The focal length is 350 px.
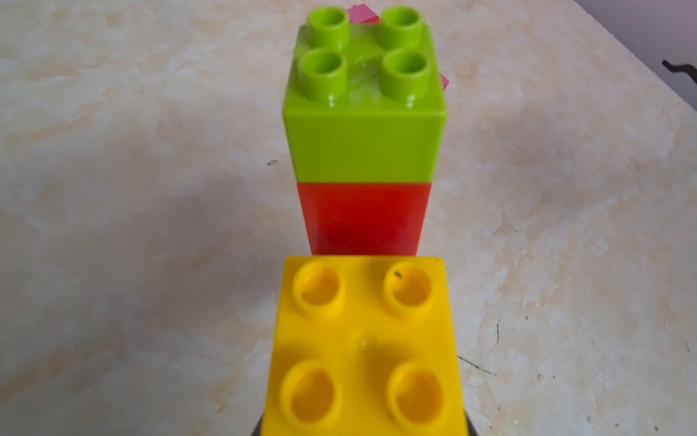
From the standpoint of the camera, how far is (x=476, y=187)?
30.4 cm

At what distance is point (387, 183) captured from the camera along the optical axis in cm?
7.7

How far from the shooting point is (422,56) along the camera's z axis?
66 mm

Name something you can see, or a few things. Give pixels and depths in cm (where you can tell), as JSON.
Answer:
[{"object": "yellow brick", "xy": [363, 362]}, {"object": "lime brick", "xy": [363, 117], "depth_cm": 6.5}, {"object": "red brick", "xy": [363, 221], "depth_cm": 8.7}]

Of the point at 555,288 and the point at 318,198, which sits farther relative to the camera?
the point at 555,288

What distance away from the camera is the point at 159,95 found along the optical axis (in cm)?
26.5

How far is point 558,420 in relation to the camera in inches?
9.08

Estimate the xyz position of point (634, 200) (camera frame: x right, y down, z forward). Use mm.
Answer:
(291, -17, 351)

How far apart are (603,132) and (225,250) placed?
42.1 cm

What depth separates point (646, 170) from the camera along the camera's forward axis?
38.0 cm

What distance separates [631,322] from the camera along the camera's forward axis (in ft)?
0.920

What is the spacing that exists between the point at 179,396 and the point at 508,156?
31.7cm

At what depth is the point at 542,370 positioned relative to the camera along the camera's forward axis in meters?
0.243

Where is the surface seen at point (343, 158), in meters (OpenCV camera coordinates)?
(-0.001, -0.012, 0.073)

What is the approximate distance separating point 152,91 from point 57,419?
0.202m

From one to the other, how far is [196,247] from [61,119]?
0.416ft

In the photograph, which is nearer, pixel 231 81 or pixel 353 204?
pixel 353 204

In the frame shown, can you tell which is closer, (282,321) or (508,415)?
(282,321)
